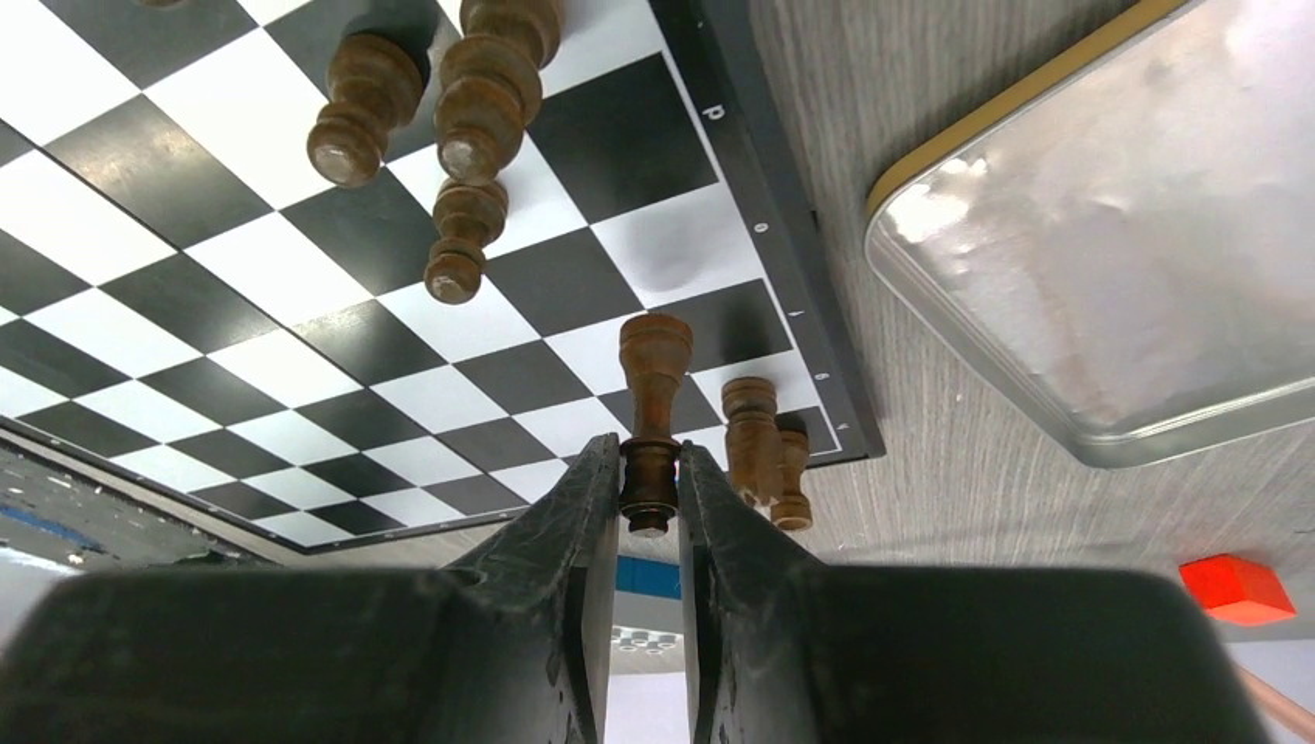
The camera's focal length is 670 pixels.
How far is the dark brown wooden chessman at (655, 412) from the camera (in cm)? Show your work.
True size ≈ 4.9 cm
Opposite edges: (654, 535), (656, 314)
Size in the image = √((656 − 654)² + (535 − 314)²) = 221 px
Distance from the camera = focal length × true size / size in the image = 670 × 4.9 / 221 = 14.9 cm
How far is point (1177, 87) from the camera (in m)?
0.139
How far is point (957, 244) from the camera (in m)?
0.177
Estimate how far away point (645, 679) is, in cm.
64.7
